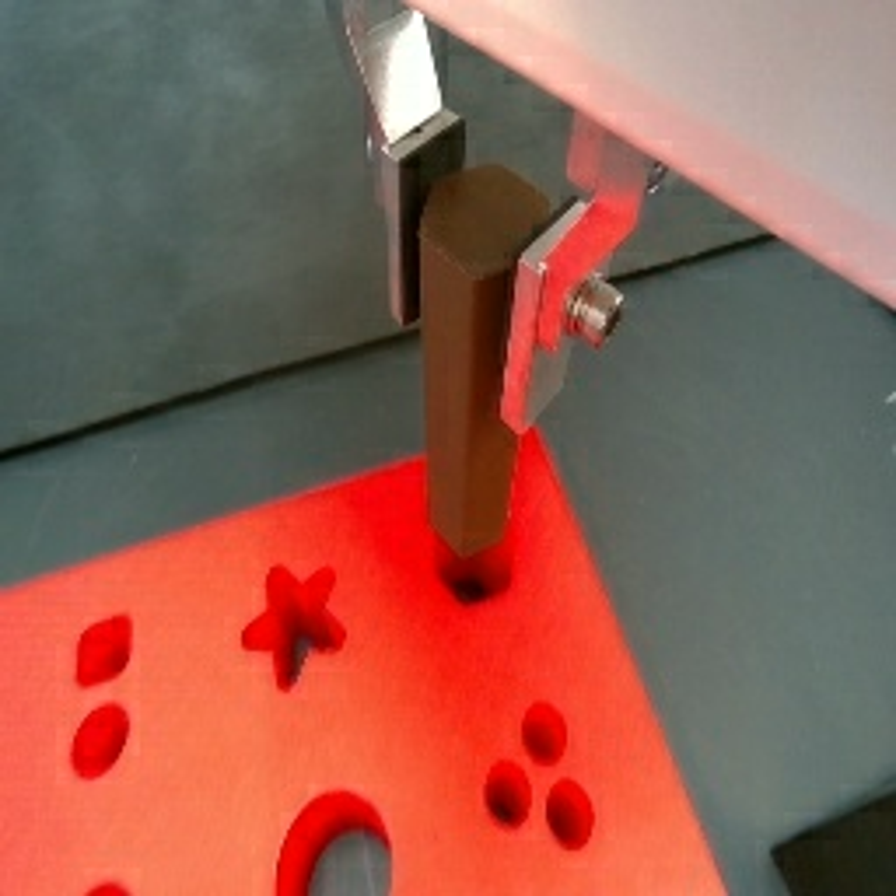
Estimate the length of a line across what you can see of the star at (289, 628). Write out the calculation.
Actual size ≈ 3.5 cm
Edge pixels: (246, 628), (341, 628)
Size in the image = 341 - 246 = 95 px
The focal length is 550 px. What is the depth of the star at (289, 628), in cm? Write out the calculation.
Distance from the camera = focal length · actual size / size in the image = 550 · 3.5 / 95 = 20.3 cm
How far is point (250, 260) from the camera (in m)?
0.309
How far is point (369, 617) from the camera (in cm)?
20.3
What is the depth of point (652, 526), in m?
0.280
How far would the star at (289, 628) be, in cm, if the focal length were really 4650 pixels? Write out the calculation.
Distance from the camera = focal length · actual size / size in the image = 4650 · 3.5 / 95 = 171.3 cm
